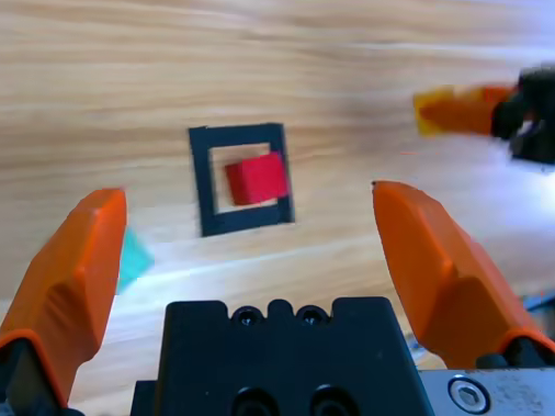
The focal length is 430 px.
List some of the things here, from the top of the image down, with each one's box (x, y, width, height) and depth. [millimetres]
red cube: [225, 153, 63, 52]; 384 mm
teal block: [116, 228, 38, 66]; 338 mm

